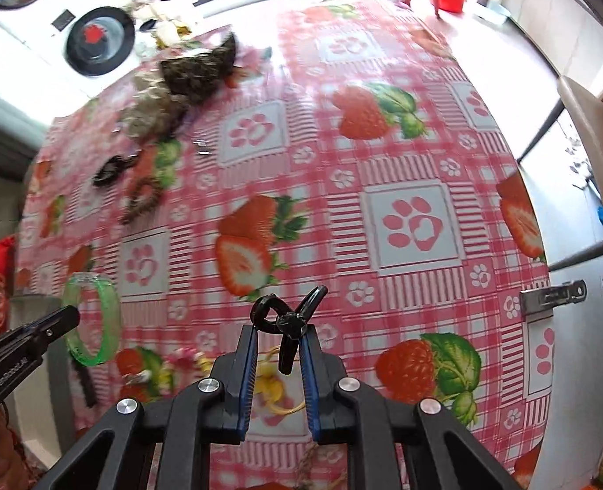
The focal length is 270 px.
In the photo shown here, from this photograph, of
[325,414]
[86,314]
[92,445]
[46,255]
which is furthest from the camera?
[46,255]

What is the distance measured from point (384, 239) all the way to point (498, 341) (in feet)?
0.409

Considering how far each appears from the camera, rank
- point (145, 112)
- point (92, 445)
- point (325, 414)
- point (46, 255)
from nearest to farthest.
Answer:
point (92, 445), point (325, 414), point (145, 112), point (46, 255)

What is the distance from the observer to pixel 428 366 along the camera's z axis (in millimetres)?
166

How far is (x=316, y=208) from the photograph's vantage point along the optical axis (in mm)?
216

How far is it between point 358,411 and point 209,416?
0.041 meters

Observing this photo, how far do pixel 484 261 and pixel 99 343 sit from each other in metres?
0.388

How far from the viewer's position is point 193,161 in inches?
10.30

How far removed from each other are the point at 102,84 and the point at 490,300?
195.7 centimetres

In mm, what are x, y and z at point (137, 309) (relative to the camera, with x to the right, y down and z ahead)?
(-161, 62, 227)

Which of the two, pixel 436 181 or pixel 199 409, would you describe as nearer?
pixel 199 409

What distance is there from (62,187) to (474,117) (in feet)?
1.992

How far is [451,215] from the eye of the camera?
0.632 feet

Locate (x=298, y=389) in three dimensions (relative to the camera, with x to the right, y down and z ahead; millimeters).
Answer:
(0, 105, 179)

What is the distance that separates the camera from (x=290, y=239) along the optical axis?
21.4 centimetres

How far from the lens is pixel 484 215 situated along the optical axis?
187mm

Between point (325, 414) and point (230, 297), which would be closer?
point (325, 414)

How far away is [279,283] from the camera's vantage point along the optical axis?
205 millimetres

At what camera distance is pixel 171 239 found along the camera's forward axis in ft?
0.786

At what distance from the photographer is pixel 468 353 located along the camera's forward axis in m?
0.162

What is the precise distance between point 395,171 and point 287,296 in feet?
0.443

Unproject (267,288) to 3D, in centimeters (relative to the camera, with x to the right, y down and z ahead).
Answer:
(-2.6, 3.3, 20.6)
